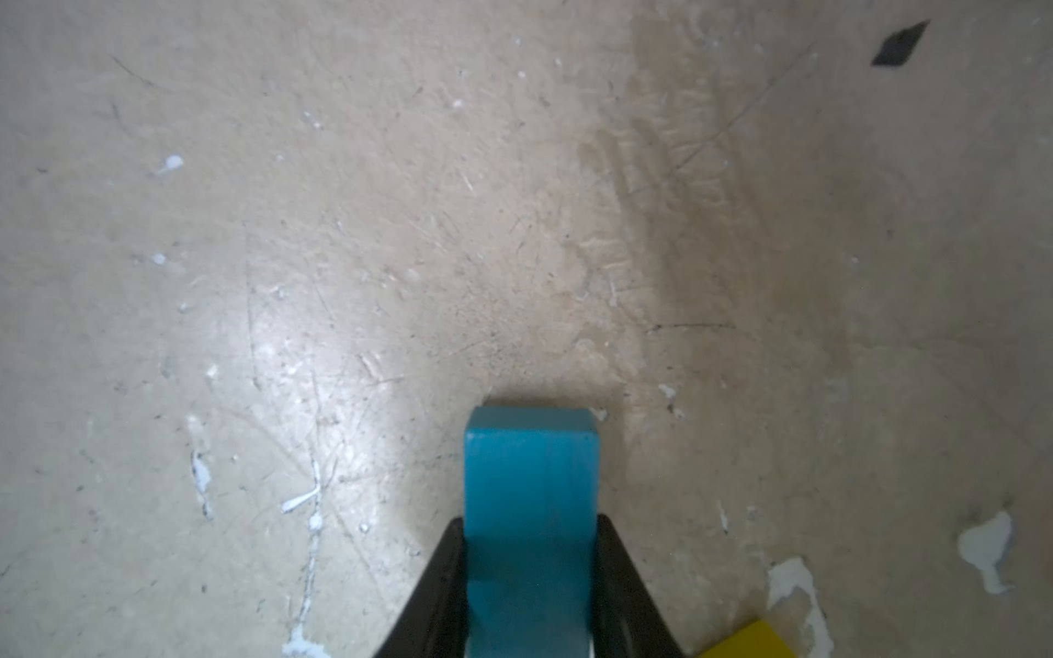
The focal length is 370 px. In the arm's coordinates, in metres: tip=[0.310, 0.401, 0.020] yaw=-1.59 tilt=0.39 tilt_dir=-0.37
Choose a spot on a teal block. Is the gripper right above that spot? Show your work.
Teal block: at (530, 514)
Spot straight below the gripper: (525, 538)
Offset right in the picture ~ -0.001 m
Offset up in the picture ~ 0.014 m
Picture right, in the arm's axes = (cos(yaw), sin(yaw)) = (cos(-1.59), sin(-1.59)) = (-0.019, -1.000)
Picture up, in the arm's axes = (-sin(yaw), cos(yaw)) = (1.000, -0.019)
Move = offset right * picture right + offset up * picture up = -0.001 * (-0.019, -1.000) + 0.014 * (1.000, -0.019) = (0.014, 0.001) m
Goal = tip + move = (0.310, 0.401) + (0.014, 0.001) = (0.324, 0.402) m
Distance to move = sqrt(0.014**2 + 0.001**2) = 0.014 m
Lined up (within 0.02 m)? 0.014 < 0.02, so yes
